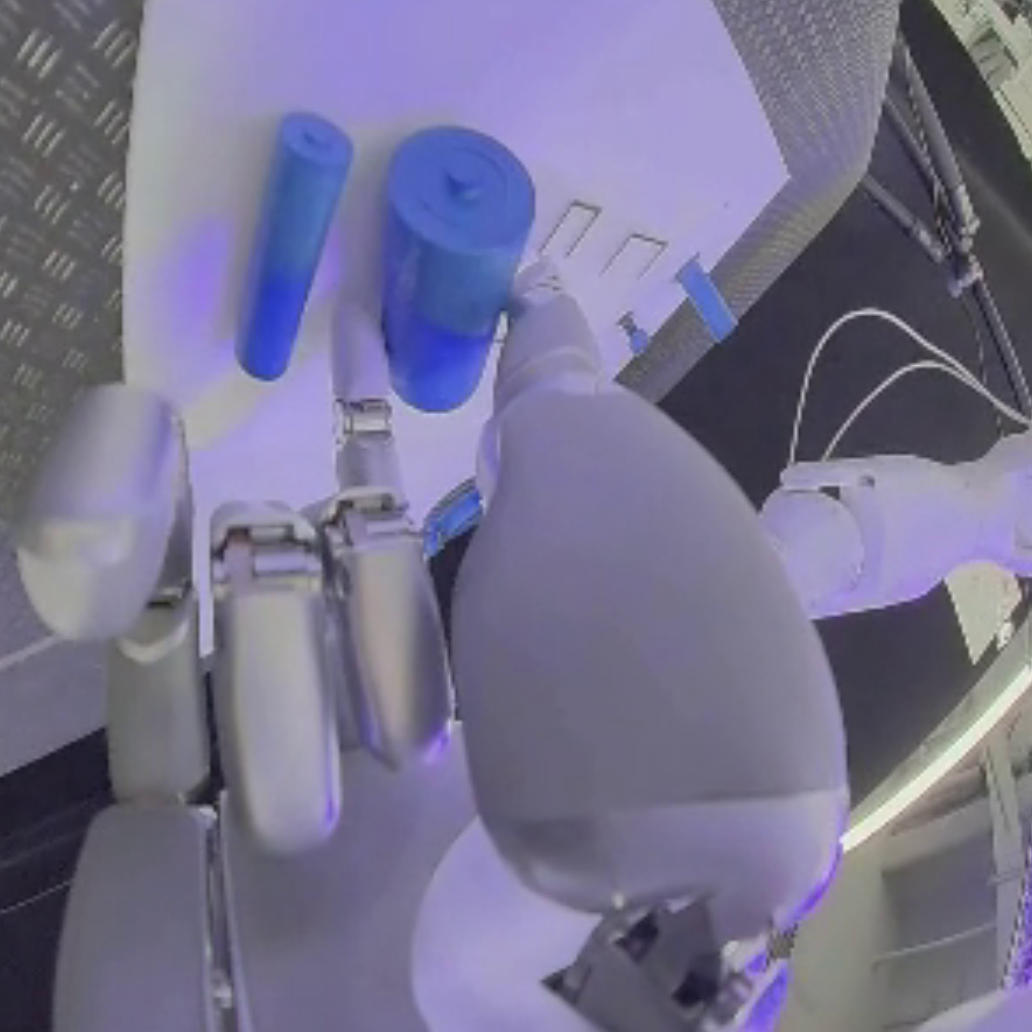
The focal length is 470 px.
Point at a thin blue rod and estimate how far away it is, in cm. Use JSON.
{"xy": [295, 239], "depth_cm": 8.5}
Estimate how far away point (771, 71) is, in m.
0.163
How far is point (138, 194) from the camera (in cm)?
7.2
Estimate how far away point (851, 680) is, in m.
0.809
